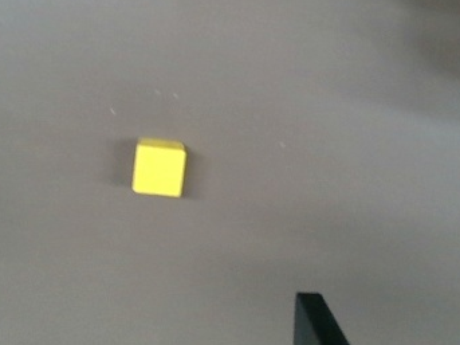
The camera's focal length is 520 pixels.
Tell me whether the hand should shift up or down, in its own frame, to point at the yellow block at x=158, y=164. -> down
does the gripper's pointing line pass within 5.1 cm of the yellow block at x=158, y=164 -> Yes
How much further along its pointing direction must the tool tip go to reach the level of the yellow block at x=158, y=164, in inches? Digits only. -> 14.6
